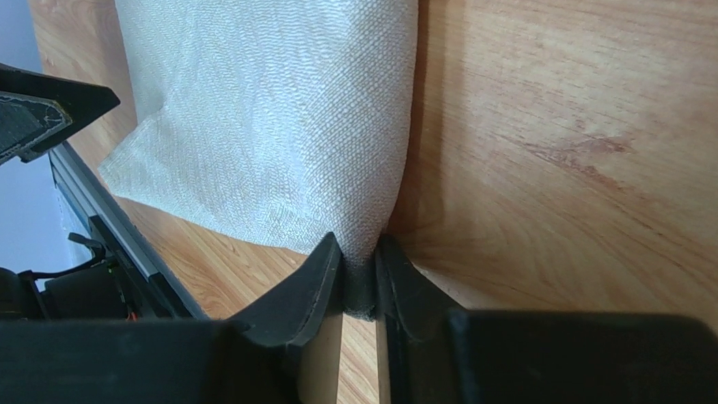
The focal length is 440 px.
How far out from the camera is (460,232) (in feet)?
0.43

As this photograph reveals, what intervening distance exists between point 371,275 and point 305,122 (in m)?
0.06

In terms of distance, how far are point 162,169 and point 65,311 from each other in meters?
0.23

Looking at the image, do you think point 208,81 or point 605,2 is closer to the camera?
point 605,2

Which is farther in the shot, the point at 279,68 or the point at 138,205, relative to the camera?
the point at 138,205

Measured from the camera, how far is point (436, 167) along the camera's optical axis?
0.13 m

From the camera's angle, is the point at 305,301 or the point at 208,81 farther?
the point at 208,81

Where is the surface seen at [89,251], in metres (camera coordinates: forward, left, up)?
(0.498, 0.305, -0.056)

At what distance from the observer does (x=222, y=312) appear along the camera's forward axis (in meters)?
0.29

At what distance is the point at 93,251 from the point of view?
0.47m

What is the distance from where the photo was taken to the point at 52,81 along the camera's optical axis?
0.28 m

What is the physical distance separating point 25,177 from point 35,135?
1.677 feet

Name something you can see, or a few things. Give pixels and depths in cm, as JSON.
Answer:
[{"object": "wooden table", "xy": [595, 102], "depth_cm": 9.4}]

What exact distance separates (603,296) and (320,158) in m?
0.09

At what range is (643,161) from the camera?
0.297 ft

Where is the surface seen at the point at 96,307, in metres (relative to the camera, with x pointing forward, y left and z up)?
(0.396, 0.236, -0.095)

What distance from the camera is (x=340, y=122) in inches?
5.22

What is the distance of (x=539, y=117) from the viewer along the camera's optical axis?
0.10 meters
